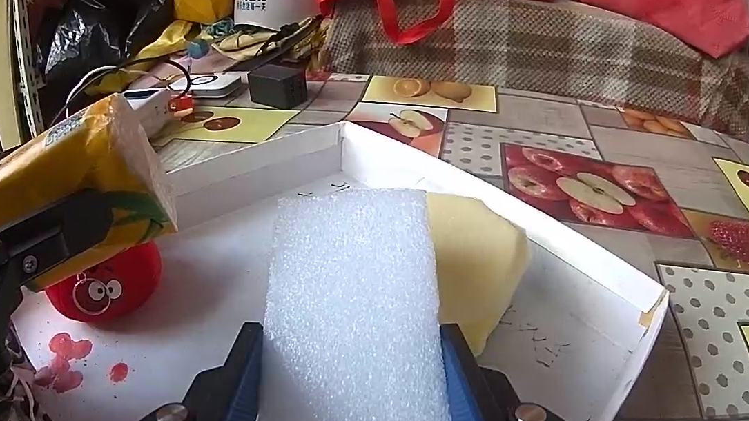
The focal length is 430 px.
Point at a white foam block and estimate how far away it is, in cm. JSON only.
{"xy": [356, 329], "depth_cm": 11.2}
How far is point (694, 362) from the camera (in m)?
0.165
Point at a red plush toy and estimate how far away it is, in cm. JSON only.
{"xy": [108, 284], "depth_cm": 17.8}
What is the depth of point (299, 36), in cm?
74.2
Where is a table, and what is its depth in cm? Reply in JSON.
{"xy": [598, 143], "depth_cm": 38.2}
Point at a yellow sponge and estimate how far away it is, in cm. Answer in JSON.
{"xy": [477, 260], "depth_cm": 16.1}
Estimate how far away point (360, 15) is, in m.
0.632
